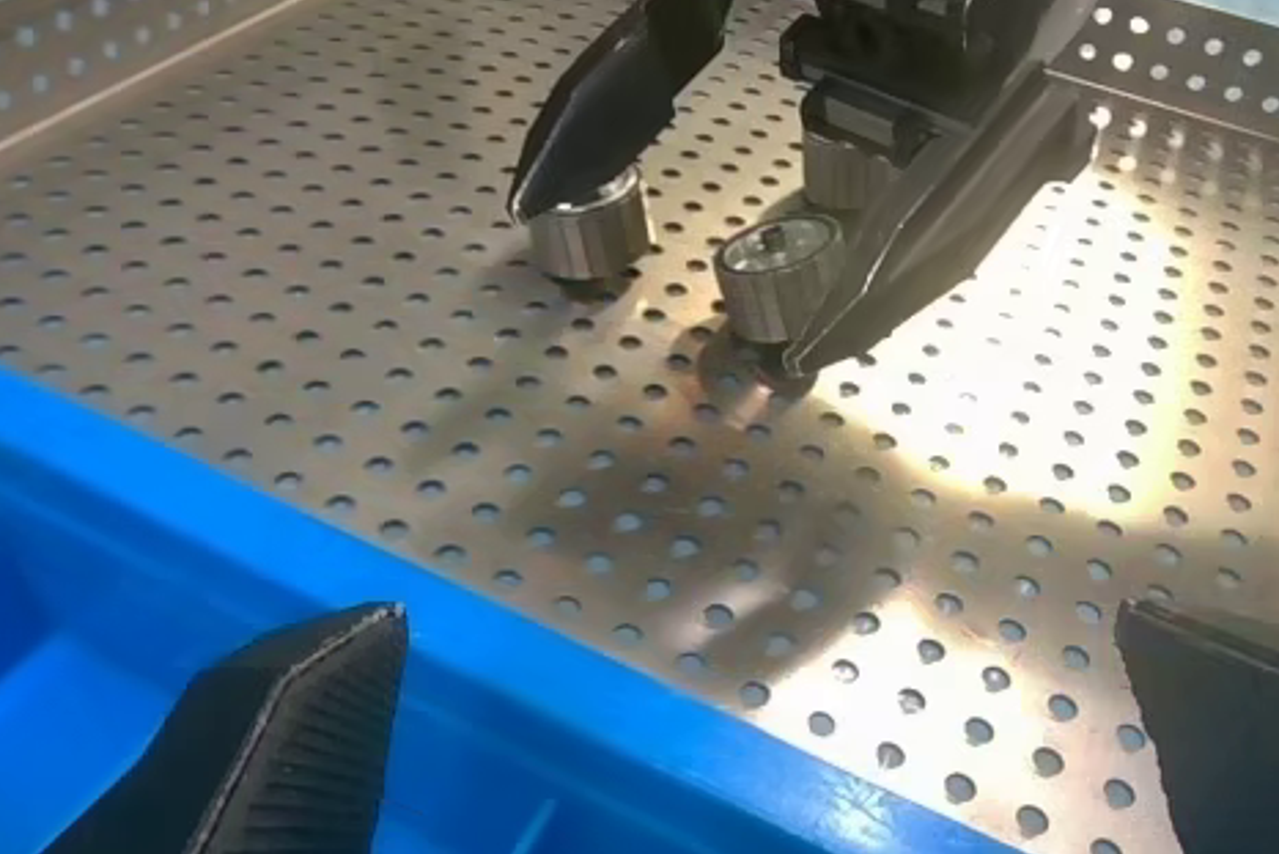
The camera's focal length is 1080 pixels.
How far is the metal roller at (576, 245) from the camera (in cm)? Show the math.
True span ≈ 3.5 cm
Edges: (538, 265), (645, 210)
Apparent span = sqrt((645 - 538)^2 + (265 - 210)^2) = 120 px
Depth = focal length * true span / apparent span = 1080 * 3.5 / 120 = 31.5 cm
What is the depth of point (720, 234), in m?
0.34
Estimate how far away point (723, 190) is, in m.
0.36
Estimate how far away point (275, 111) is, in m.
0.37
